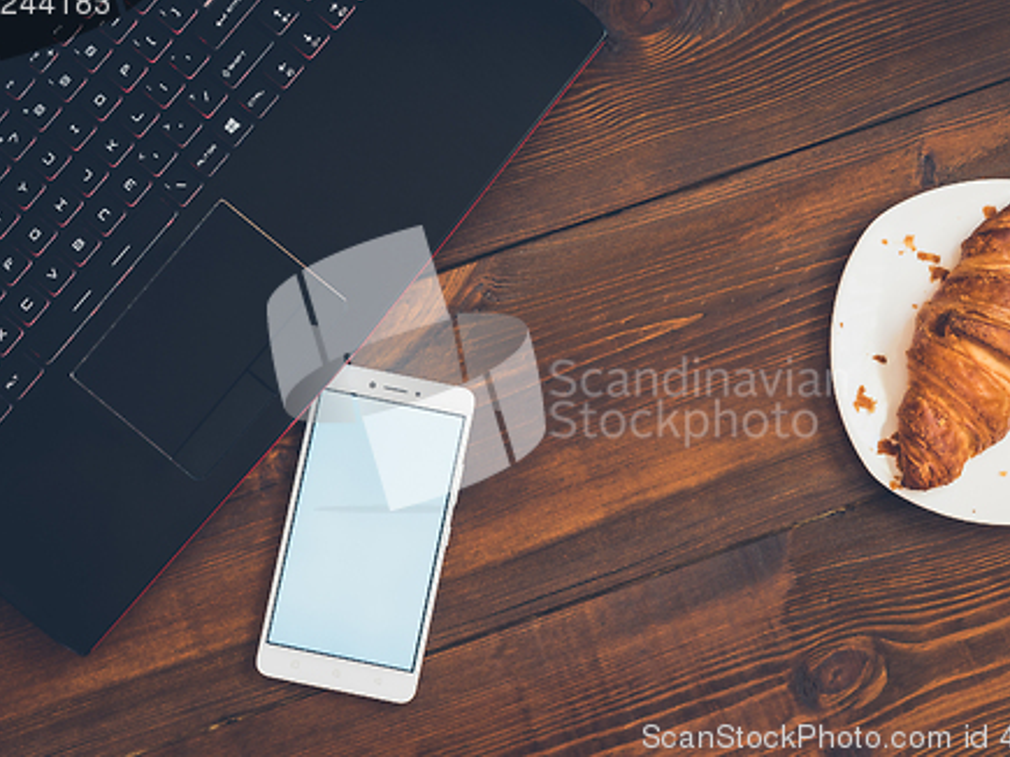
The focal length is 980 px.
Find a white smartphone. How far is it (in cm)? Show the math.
Position in the image: (365, 535)
Endpoints: (330, 688), (402, 377)
Size in the image = √((402 - 330)² + (688 - 377)²) = 319 px
Real size ≈ 14.8 cm
Depth = focal length · real size / size in the image = 980 · 14.8 / 319 = 45.5 cm
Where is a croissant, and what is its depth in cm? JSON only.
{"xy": [983, 347], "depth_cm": 43.3}
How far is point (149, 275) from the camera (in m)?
0.389
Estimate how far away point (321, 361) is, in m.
0.409
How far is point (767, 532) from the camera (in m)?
0.465
